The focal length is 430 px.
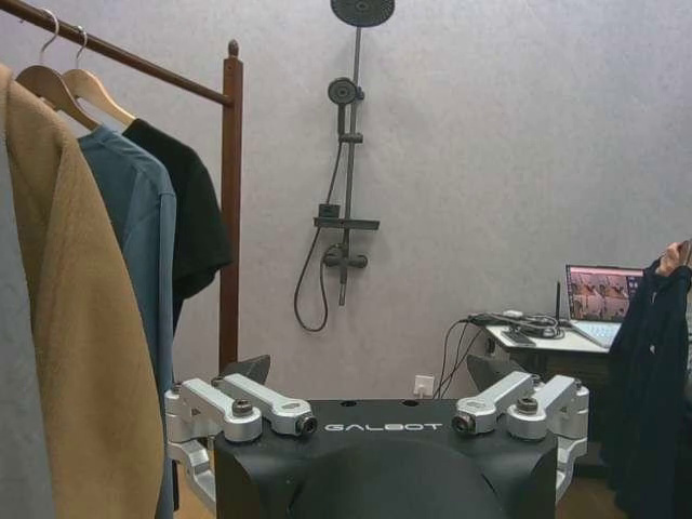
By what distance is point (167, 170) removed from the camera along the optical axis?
0.68 meters

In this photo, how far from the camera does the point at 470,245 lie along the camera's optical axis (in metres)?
1.90

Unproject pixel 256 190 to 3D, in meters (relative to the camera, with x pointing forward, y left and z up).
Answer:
(1.908, 0.415, 0.339)

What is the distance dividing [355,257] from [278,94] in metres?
0.79

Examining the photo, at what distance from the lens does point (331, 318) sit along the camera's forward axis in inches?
76.83

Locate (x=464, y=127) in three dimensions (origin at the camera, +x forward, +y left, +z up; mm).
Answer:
(1847, -497, 606)

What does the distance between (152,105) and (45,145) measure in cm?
164.3

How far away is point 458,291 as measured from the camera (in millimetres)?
1918

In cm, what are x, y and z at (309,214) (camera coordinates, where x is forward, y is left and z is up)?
(190.9, 17.8, 23.2)

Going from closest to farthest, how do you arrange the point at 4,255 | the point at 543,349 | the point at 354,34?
the point at 4,255 → the point at 543,349 → the point at 354,34

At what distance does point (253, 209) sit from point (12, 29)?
4.453 feet

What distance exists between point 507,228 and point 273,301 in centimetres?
109.7

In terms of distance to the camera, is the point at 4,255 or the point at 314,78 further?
the point at 314,78

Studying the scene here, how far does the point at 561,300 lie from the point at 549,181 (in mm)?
527

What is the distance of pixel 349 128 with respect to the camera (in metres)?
1.82

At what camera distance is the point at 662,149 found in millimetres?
1826

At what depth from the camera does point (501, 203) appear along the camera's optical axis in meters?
1.87

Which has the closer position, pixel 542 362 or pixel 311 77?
pixel 542 362

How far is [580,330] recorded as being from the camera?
1.59m

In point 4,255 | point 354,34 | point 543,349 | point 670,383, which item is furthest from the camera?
point 354,34

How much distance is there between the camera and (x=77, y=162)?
481 millimetres

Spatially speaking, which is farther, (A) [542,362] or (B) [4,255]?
(A) [542,362]

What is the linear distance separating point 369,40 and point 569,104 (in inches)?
35.48
